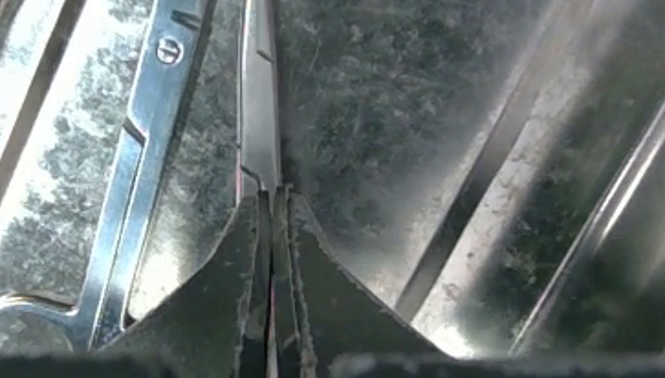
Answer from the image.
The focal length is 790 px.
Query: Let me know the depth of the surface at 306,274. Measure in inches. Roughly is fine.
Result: 4 in
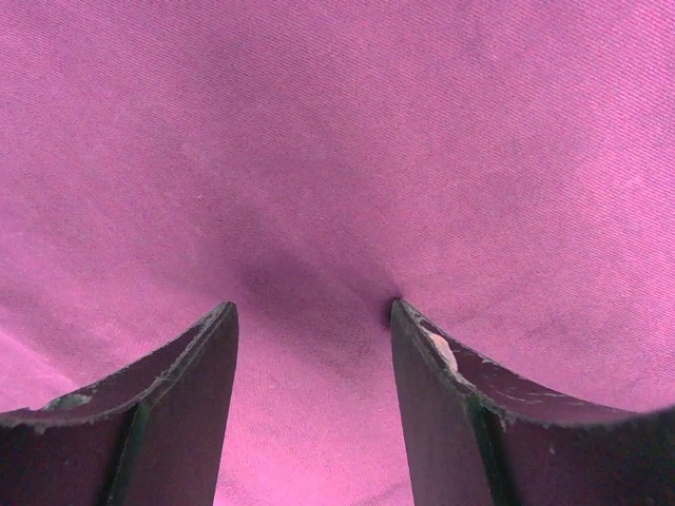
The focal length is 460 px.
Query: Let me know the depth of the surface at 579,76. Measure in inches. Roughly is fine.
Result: 5 in
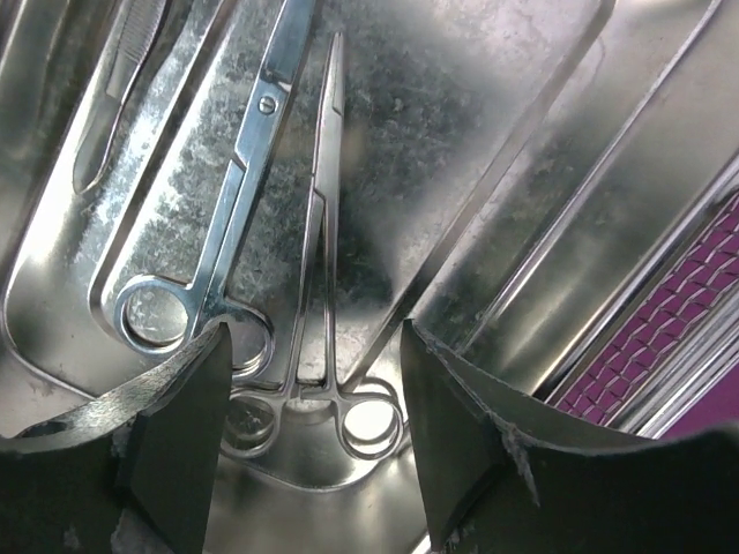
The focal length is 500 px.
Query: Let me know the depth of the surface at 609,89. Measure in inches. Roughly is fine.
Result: 6 in
